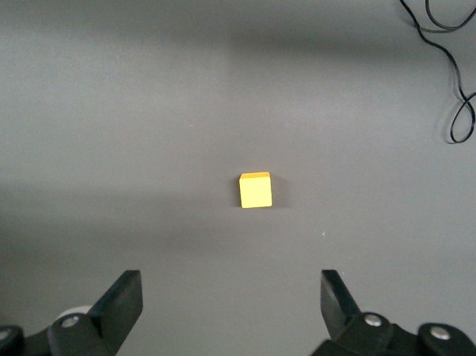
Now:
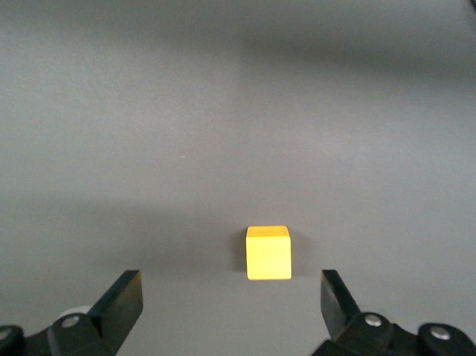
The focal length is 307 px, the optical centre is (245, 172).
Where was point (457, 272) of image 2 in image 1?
[393, 199]
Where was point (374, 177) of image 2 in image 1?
[331, 133]
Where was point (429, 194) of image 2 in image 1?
[371, 143]
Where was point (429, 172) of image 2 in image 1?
[371, 127]
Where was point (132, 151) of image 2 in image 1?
[153, 123]
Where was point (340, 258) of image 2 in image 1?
[309, 193]
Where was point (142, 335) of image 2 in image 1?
[170, 256]
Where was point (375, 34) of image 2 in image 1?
[328, 26]
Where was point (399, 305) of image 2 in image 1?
[352, 225]
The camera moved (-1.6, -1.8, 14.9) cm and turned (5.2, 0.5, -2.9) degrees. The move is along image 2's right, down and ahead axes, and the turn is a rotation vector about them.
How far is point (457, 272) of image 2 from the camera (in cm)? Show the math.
Same point in image 1: (393, 199)
Lens distortion: small
Without the rotation = (393, 199) rotated by (-5.2, -0.5, 2.9) degrees = (389, 235)
Shift in x = 389 - 457 = -68 px
Pixels from centre = 389 - 245 = 144 px
Depth = (focal length * move right - pixels from centre * move ahead) / shift = (307 * (-1.6) - 144 * 14.9) / (-68) = (-491.2 - 2145.6) / (-68) = -2636.8 / (-68) = 38.8 cm
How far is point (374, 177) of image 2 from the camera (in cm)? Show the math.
Same point in image 1: (331, 133)
Lens distortion: small
Without the rotation = (331, 133) rotated by (-5.2, -0.5, 2.9) degrees = (329, 165)
Shift in x = 329 - 374 = -45 px
Pixels from centre = 329 - 245 = 84 px
Depth = (focal length * move right - pixels from centre * move ahead) / shift = (307 * (-1.6) - 84 * 14.9) / (-45) = (-491.2 - 1251.6) / (-45) = -1742.8 / (-45) = 38.7 cm
